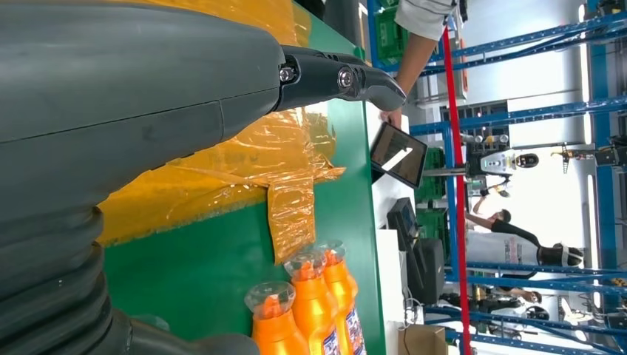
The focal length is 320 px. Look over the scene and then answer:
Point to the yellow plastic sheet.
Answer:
[244,159]

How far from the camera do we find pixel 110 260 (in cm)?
26.3

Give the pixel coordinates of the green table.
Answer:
(214,270)
